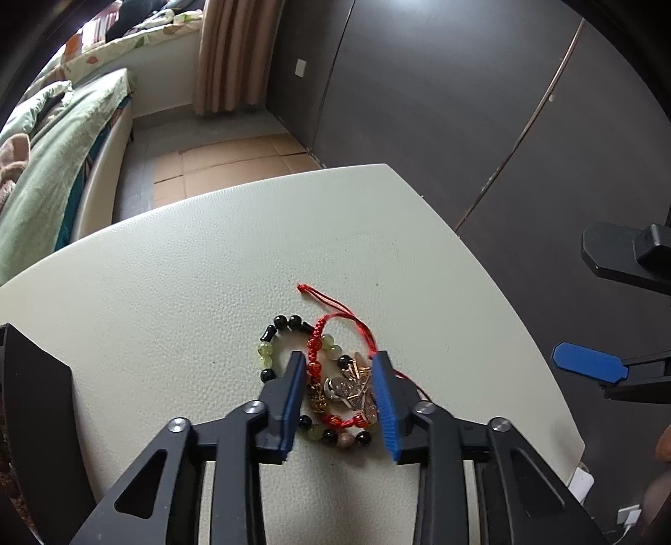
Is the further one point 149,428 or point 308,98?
point 308,98

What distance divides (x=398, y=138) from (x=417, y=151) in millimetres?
80

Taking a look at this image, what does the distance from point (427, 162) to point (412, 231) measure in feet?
1.631

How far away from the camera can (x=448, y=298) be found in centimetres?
17.1

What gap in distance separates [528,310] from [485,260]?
15.6 centimetres

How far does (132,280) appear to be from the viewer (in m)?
0.123

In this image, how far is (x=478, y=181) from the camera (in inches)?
18.68

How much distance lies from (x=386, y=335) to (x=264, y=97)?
1667 mm

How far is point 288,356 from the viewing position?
0.127 m

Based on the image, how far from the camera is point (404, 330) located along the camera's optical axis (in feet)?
0.494

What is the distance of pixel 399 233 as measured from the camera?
0.195 meters

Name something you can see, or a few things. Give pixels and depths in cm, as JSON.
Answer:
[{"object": "white table", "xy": [189, 268], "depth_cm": 13.8}]

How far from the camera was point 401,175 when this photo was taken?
660 mm

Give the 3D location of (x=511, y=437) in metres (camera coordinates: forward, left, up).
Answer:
(0.056, -0.053, -0.044)

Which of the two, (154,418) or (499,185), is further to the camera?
(499,185)

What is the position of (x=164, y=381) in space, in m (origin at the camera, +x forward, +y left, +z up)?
(0.102, 0.086, -0.045)

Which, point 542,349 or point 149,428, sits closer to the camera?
point 149,428

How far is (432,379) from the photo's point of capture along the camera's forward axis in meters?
0.137
